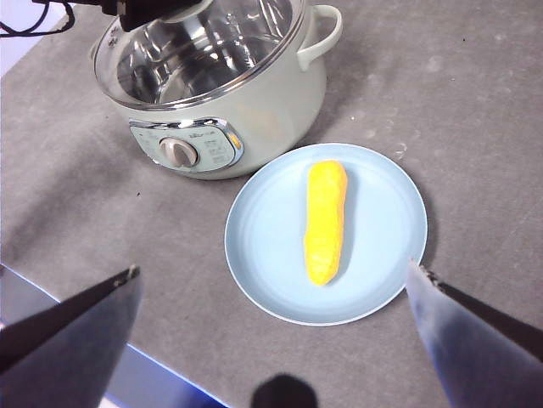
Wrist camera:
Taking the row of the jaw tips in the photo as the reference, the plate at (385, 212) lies above it.
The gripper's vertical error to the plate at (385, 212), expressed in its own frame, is 3.1 in down.
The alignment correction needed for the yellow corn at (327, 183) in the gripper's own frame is 2.0 in to the right and 1.9 in down.
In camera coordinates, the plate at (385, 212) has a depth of 15.3 in.
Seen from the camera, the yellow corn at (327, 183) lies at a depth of 15.1 in.
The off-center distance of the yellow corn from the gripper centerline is 2.0 in to the right.
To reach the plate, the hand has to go right.
